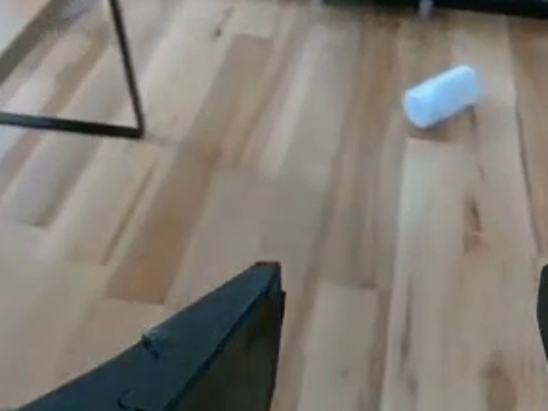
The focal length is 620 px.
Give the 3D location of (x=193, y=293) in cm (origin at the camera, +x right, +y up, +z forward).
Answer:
(-4.7, -5.3, 38.8)

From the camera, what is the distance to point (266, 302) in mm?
90

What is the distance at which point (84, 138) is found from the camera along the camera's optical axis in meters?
0.486

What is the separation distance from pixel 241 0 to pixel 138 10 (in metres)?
0.098

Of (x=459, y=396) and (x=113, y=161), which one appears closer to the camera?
(x=459, y=396)

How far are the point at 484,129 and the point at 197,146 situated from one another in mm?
225

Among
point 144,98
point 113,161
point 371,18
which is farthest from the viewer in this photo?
point 371,18

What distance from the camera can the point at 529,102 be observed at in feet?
1.642

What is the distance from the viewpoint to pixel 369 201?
0.432 m

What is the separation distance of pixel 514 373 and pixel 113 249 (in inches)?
10.14

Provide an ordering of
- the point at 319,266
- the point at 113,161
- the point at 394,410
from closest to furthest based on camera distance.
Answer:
the point at 394,410, the point at 319,266, the point at 113,161

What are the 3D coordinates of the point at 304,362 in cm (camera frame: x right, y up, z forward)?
(1.8, -8.8, 35.4)

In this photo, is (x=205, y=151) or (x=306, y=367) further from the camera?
(x=205, y=151)

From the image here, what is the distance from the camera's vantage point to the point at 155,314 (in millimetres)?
380

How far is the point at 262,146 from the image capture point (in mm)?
474

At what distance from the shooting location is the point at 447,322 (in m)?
0.365

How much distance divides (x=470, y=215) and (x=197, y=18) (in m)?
0.329

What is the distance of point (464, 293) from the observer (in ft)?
1.238

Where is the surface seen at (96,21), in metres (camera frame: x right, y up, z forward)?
(-0.161, 0.170, 0.596)

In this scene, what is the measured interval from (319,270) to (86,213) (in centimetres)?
16.2

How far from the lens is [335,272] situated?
1.289 ft

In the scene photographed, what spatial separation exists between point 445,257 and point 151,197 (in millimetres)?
204
